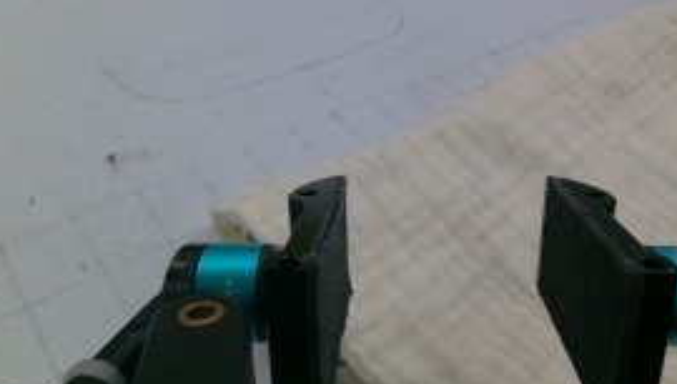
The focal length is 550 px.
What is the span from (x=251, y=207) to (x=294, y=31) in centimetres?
11.4

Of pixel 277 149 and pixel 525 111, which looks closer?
pixel 277 149

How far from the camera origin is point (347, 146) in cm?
20.8

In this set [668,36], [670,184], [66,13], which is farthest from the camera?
[668,36]

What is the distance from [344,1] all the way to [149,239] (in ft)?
0.568

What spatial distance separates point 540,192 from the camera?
0.657 ft

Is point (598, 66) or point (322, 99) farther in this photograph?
point (598, 66)

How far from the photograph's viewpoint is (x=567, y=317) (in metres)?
0.089

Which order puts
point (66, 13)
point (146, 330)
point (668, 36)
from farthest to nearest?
point (668, 36)
point (66, 13)
point (146, 330)

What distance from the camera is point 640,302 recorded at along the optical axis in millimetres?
67

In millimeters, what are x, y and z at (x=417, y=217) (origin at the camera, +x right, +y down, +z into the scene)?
(28, 9, 186)

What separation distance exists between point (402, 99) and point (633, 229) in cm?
10.6

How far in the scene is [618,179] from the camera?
20.9 centimetres

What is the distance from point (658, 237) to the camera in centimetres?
19.0

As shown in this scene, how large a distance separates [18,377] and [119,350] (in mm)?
87

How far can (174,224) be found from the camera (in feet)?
0.573

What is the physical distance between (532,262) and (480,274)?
0.021m

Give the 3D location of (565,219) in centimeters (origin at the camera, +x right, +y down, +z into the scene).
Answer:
(4.0, 0.5, 9.2)

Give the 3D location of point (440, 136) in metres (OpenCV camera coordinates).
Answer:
(0.041, -0.022, 0.216)

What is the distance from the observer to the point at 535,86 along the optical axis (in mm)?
245

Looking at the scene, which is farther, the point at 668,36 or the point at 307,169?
the point at 668,36

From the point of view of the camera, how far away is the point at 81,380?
6.6 centimetres

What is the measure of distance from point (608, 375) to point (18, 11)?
0.873 feet
